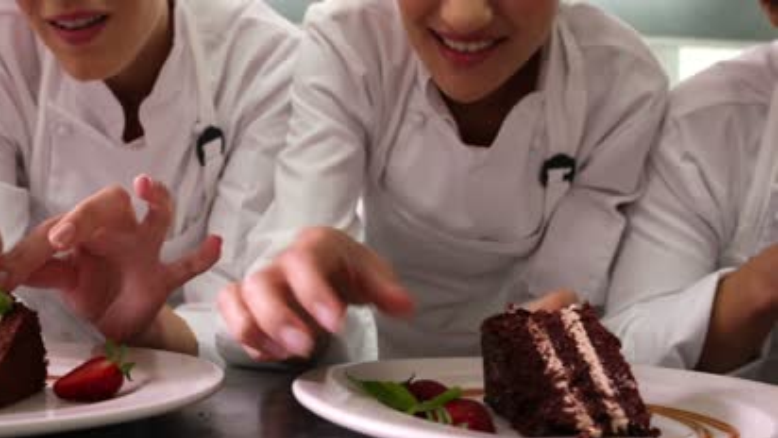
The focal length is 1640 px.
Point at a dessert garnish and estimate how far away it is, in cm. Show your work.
Pixel: (429, 403)
Edges: (350, 378), (491, 420)
Span in the image = sqrt((491 - 350)^2 + (420 - 378)^2) = 147 px
Actual span: about 8.2 cm
Distance from the camera = focal length * actual span / span in the image = 1640 * 8.2 / 147 = 91.5 cm
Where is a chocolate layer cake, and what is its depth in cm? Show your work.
Pixel: (561, 376)
Edges: (482, 335), (658, 431)
Span in the image = sqrt((658 - 482)^2 + (431 - 335)^2) = 200 px
Actual span: about 11.5 cm
Distance from the camera = focal length * actual span / span in the image = 1640 * 11.5 / 200 = 94.3 cm
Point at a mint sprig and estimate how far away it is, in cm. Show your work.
Pixel: (408, 399)
Edges: (350, 380), (448, 412)
Span in the image = sqrt((448 - 350)^2 + (412 - 380)^2) = 103 px
Actual span: about 5.8 cm
Distance from the camera = focal length * actual span / span in the image = 1640 * 5.8 / 103 = 92.3 cm
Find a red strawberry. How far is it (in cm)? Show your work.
Pixel: (95, 378)
Edges: (57, 395), (131, 363)
Span in the image = sqrt((131 - 57)^2 + (395 - 363)^2) = 81 px
Actual span: about 4.6 cm
Distance from the camera = focal length * actual span / span in the image = 1640 * 4.6 / 81 = 93.1 cm
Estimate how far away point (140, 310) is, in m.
1.107
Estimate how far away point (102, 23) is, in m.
1.198
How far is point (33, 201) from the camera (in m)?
1.290
